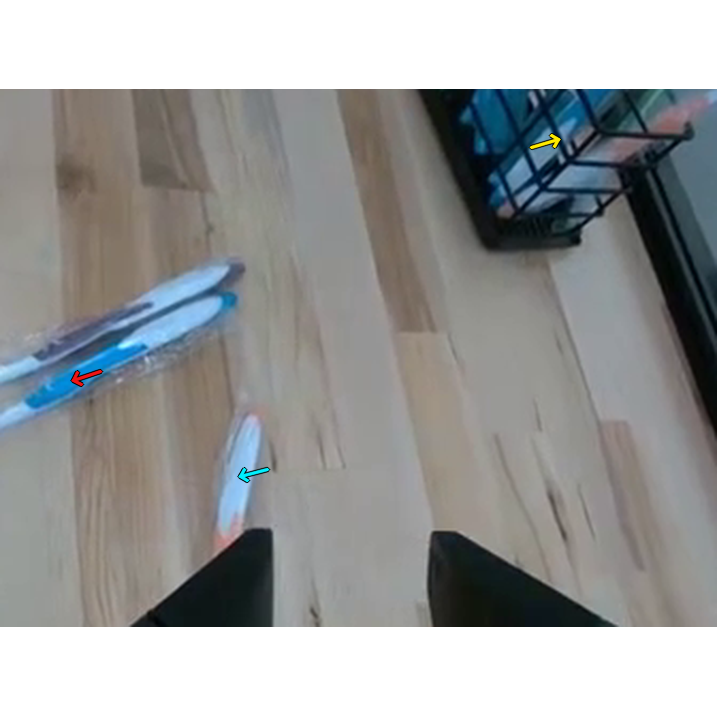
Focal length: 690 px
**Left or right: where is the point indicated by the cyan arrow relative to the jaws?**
left

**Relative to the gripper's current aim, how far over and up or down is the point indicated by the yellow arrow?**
right 139mm, up 77mm

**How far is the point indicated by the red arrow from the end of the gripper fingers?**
approx. 232mm

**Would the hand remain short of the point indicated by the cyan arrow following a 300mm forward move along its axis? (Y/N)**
N

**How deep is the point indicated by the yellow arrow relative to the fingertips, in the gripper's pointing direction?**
approx. 320mm

